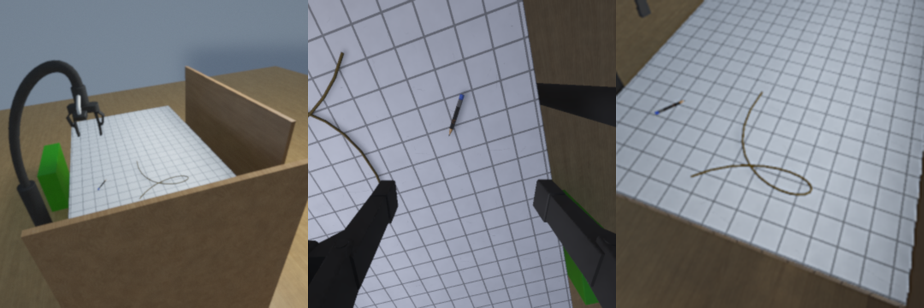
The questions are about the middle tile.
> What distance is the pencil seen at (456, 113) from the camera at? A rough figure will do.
I'd say 38 cm.
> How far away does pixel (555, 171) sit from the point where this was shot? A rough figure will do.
The depth is 148 cm.
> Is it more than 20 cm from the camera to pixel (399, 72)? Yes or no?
yes
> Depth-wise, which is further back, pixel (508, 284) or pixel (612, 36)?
Pixel (612, 36) is the more distant one.
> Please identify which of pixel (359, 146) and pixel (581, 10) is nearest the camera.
Looks like pixel (359, 146).
